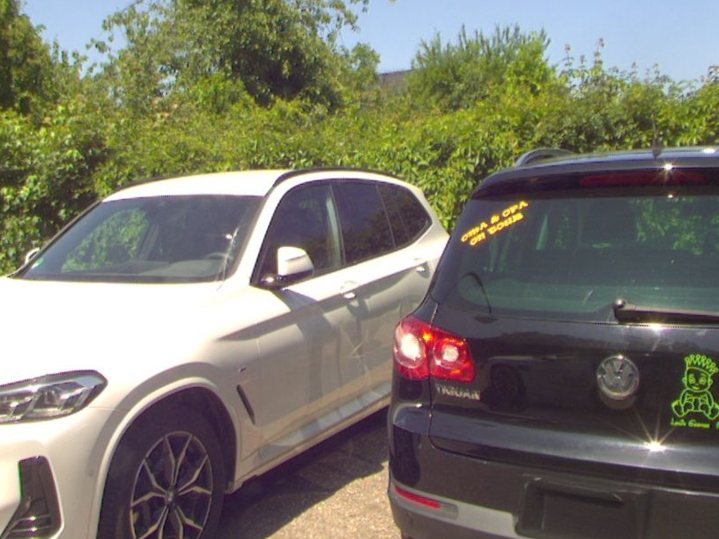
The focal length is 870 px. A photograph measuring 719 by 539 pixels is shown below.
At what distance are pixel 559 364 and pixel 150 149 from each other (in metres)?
8.69

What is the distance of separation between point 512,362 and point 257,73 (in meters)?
13.7

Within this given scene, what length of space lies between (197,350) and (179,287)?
1.70 feet

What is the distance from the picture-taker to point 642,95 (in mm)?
7668

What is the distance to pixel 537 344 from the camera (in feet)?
8.69

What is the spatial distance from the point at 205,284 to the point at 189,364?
0.61m

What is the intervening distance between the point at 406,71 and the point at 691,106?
2158cm

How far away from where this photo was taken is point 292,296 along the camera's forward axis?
4392 millimetres

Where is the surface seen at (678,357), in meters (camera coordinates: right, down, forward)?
(0.86, 0.23, 2.48)

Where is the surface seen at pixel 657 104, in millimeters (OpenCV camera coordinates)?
(2518, -1362, 7753)

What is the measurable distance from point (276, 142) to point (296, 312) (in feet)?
18.0

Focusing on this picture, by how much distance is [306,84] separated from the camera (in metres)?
16.4

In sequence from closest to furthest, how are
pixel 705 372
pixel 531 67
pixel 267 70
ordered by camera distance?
pixel 705 372, pixel 267 70, pixel 531 67

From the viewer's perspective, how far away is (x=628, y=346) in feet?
8.20

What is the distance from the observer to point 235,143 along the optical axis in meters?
10.1

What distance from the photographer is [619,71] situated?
803 centimetres

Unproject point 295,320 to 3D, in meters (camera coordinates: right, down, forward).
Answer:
(-0.32, 0.24, 4.32)

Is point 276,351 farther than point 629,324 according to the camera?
Yes

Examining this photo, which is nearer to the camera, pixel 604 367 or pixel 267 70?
pixel 604 367

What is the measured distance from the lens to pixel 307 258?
14.1ft

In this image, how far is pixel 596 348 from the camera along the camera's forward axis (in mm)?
2530

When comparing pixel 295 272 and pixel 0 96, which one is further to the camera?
pixel 0 96

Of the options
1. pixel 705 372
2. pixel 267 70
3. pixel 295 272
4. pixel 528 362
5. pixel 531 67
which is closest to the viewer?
pixel 705 372
